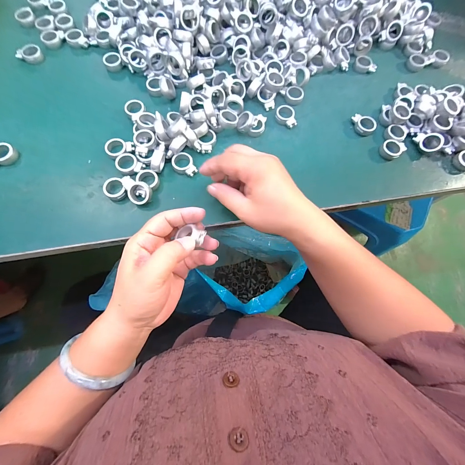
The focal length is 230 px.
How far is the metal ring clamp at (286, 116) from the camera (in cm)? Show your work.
Endpoints: (287, 104), (287, 128)
Physical size ~ 3.2 cm
Apparent size = 128 - 104 = 24 px
Distance from the camera = focal length * physical size / apparent size = 230 * 3.2 / 24 = 30.7 cm
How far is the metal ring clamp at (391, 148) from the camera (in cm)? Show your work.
Endpoints: (378, 149), (406, 149)
Physical size ~ 3.7 cm
Apparent size = 406 - 378 = 28 px
Distance from the camera = focal length * physical size / apparent size = 230 * 3.7 / 28 = 30.4 cm
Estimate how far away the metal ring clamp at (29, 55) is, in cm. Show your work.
Endpoints: (15, 55), (43, 55)
Physical size ~ 4.1 cm
Apparent size = 43 - 15 = 28 px
Distance from the camera = focal length * physical size / apparent size = 230 * 4.1 / 28 = 33.7 cm
